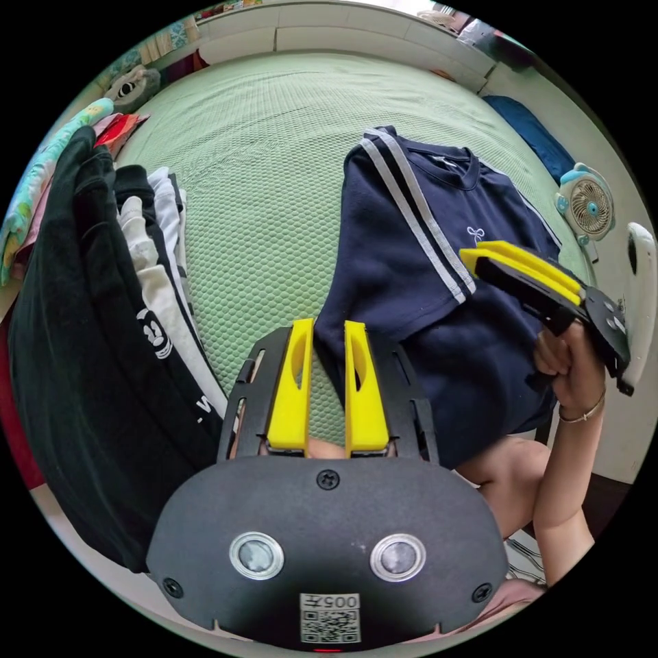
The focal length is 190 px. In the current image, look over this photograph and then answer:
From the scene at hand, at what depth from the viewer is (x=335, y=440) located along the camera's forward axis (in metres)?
0.23

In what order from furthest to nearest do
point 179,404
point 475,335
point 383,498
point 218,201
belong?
point 475,335 → point 218,201 → point 179,404 → point 383,498

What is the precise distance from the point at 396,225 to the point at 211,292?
0.818 feet

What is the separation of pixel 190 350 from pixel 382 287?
21.2cm

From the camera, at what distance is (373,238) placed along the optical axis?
0.22 m

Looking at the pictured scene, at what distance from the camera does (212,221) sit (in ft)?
0.65

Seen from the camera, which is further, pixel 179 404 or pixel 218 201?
pixel 218 201

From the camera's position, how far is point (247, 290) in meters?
0.20

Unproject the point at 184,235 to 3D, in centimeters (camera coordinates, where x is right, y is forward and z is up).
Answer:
(-20.2, 19.5, 13.4)

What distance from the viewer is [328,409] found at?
22.9cm

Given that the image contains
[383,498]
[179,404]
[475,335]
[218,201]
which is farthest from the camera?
[475,335]

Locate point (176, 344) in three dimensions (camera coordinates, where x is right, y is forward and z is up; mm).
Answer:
(-127, 125, -9)

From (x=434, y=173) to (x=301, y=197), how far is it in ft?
0.79

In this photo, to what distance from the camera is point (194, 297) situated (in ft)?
0.65

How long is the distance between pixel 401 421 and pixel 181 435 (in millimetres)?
151

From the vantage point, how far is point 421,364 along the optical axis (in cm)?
23.6

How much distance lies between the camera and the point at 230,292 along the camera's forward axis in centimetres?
20.2

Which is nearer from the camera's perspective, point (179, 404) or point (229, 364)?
point (179, 404)

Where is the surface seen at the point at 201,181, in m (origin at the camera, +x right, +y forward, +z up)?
(-0.206, 0.200, 0.237)

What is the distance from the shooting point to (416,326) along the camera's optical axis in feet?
0.73

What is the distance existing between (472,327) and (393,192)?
8.94 inches

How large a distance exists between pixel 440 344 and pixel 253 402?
0.784ft

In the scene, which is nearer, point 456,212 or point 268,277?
point 268,277
